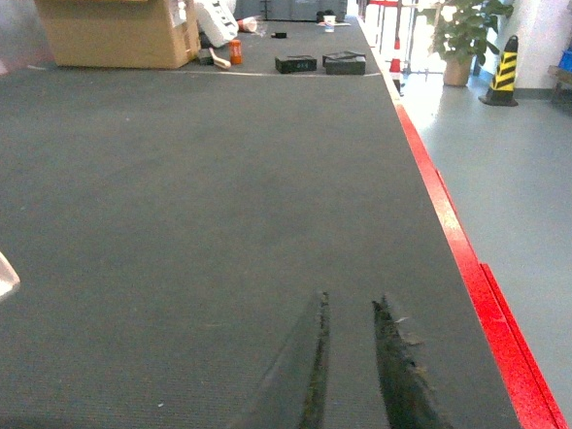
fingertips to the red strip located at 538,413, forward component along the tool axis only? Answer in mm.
Moving straight along its axis, the tool tip reaches the level of the red strip located at 538,413 after 113mm.

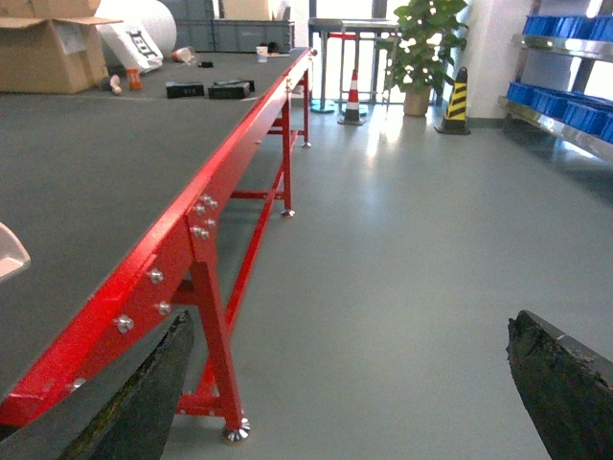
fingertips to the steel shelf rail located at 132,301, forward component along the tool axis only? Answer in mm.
Moving straight along its axis, the tool tip reaches the level of the steel shelf rail located at 132,301 after 274mm.

